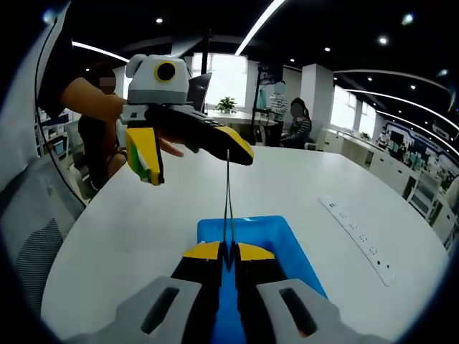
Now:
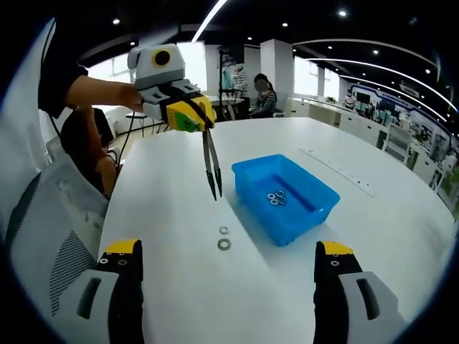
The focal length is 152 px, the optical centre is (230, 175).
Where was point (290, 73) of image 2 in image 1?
[328, 102]
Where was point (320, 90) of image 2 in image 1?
[355, 124]
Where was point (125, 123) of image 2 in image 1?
hidden
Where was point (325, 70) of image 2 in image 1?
[363, 104]
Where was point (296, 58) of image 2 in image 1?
[336, 87]
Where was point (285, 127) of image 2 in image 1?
[311, 164]
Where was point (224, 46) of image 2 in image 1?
[264, 64]
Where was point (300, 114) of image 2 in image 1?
[332, 148]
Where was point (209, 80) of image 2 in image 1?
[248, 97]
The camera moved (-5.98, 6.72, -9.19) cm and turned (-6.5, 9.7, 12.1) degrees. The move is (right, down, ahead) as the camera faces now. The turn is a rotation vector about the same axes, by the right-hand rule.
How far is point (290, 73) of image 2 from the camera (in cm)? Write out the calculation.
Match in image 1: (328, 102)
Lens distortion: too large to triangulate
Depth ≈ 338.1 cm
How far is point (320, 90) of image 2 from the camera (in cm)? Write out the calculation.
Match in image 1: (355, 124)
Lens distortion: too large to triangulate
Depth ≈ 451.3 cm
